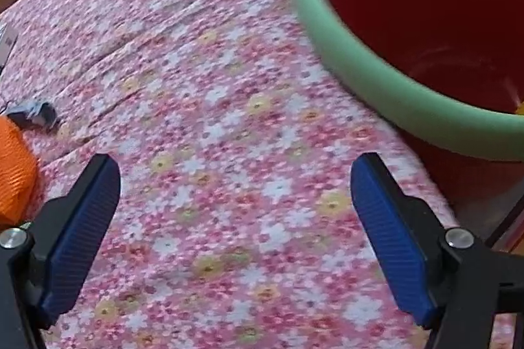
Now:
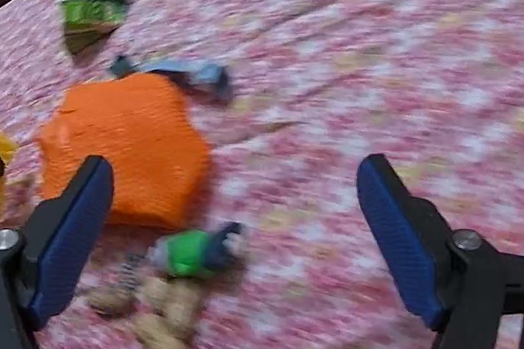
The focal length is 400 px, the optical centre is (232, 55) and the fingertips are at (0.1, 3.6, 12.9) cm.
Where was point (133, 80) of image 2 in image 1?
out of view
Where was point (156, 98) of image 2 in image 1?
[2, 131]
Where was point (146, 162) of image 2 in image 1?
out of view
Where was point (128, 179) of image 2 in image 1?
out of view
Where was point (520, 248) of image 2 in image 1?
[257, 208]
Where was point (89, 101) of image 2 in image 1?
out of view
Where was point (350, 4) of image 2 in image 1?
[140, 39]
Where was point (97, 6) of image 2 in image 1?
out of view
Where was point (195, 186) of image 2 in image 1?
[29, 191]
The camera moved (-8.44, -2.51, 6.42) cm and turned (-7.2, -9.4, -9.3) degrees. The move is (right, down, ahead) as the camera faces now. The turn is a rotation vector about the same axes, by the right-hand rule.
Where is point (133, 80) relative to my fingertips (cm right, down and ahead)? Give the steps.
In image 1: out of view, so can't triangulate
Estimated depth ≈ 22.0 cm
Right of the camera ≈ -5.6 cm
Down from the camera ≈ 1.4 cm
From the fingertips = (right, down, depth) − fingertips = (-5.6, 1.4, 22.0) − (0.1, 3.6, 12.9) = (-5.7, -2.2, 9.1) cm
Is that point where the fingertips would close? no
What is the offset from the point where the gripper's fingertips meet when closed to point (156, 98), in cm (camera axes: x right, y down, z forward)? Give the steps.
In image 1: (2, 131)
Lens distortion: too large to triangulate
Estimated depth ≈ 20.3 cm
Right of the camera = (x − centre x) × depth / focal length = (156 − 232) × 20.3 / 400 = -3.9 cm
Down from the camera = (y − centre y) × depth / focal length = (98 − 55) × 20.3 / 400 = 2.2 cm
From the fingertips = (right, down, depth) − fingertips = (-3.9, 2.2, 20.3) − (0.1, 3.6, 12.9) = (-4.0, -1.4, 7.4) cm
Is that point where the fingertips would close? no
